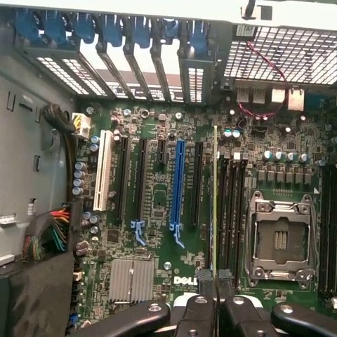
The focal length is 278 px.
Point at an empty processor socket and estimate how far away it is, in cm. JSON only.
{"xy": [282, 238], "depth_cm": 30.2}
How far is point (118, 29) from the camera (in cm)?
19.4
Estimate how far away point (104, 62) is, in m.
0.222
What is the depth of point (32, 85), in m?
0.231
